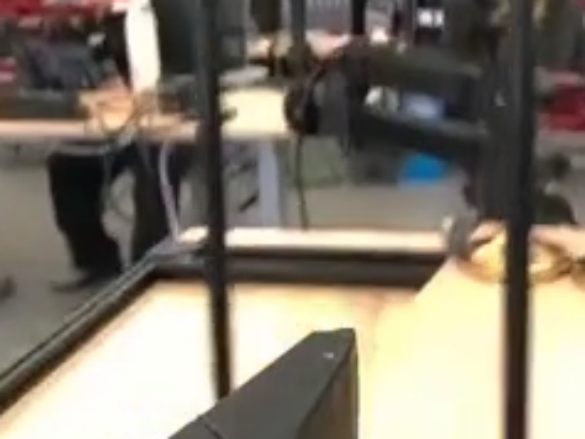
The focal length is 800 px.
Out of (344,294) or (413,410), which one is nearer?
(413,410)

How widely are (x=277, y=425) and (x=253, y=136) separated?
2100mm

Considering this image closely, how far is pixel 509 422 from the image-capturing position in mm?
157

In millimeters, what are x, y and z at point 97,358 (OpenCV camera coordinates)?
(-162, 119, 711)

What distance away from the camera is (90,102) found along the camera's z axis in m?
2.50

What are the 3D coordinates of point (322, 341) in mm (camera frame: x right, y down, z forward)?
(4, 15, 98)

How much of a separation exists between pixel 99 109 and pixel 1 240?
1774 millimetres

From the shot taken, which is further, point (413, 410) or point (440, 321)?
point (440, 321)

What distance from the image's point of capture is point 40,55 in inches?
103.32

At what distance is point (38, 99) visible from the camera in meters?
2.37

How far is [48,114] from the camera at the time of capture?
2.36 meters

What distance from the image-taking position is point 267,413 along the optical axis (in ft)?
0.26

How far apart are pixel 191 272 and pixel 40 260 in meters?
2.95

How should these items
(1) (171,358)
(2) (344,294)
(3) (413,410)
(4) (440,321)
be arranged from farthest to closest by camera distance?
1. (2) (344,294)
2. (1) (171,358)
3. (4) (440,321)
4. (3) (413,410)

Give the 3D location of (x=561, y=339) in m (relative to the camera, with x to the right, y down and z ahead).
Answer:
(0.121, 0.054, 0.346)

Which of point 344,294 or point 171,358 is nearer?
point 171,358

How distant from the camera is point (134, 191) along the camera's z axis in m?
2.99

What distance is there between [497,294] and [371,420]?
13.5cm

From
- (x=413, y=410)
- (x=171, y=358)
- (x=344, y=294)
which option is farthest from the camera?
(x=344, y=294)

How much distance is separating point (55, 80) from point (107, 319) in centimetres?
199.9

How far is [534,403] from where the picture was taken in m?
0.29

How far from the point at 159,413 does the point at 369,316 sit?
0.749 ft

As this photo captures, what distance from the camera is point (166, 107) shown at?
7.984 ft
